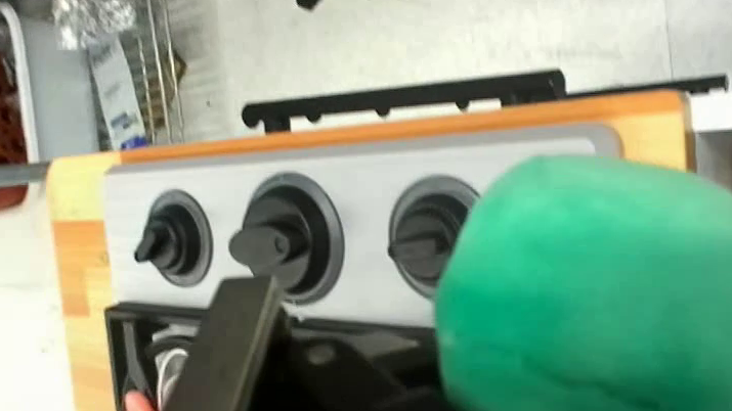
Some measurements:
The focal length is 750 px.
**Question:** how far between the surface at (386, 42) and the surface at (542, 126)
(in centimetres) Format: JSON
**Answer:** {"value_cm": 74.9}

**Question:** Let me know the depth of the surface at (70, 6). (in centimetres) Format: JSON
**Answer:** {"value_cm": 90.9}

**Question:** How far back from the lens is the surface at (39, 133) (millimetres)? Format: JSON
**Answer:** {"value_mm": 910}

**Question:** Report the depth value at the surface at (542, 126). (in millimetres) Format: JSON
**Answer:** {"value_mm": 280}

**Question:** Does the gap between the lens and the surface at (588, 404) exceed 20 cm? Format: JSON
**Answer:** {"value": false}

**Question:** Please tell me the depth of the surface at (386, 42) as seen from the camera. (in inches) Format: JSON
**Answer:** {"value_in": 39.6}

